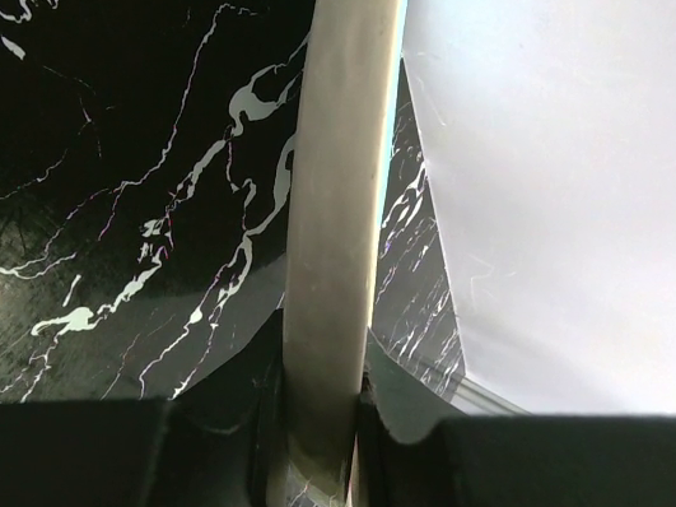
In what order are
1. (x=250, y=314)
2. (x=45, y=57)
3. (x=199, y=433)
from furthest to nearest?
(x=250, y=314) > (x=45, y=57) > (x=199, y=433)

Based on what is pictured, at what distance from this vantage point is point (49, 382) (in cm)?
16.5

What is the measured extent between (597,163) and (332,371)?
22.8 centimetres

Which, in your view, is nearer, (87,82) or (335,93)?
(335,93)

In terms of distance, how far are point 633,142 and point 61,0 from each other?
23.8 cm

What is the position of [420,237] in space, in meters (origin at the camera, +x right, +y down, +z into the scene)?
(0.067, -0.013, 0.407)

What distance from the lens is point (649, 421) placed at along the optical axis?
3.4 centimetres

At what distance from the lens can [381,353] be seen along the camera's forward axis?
10.4 centimetres

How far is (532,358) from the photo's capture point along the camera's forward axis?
1.993 ft

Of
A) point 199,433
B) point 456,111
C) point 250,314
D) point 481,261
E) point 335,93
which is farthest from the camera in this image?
point 481,261

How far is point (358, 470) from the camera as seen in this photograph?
0.104 m

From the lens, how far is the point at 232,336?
24.3cm

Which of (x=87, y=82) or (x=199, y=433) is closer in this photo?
(x=199, y=433)

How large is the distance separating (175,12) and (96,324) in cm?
10.7

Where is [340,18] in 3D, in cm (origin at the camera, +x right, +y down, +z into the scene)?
(0.0, -3.8, 8.1)

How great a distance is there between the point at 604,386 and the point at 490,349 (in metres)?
0.154

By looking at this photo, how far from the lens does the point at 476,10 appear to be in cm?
22.2

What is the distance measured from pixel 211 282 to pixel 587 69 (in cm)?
18.7

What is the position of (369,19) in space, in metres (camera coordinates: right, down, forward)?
(0.005, -0.038, 0.081)

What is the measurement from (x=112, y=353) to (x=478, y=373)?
2.483ft

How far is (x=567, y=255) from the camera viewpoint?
1.170ft

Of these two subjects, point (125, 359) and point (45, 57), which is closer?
point (45, 57)

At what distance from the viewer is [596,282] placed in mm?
366
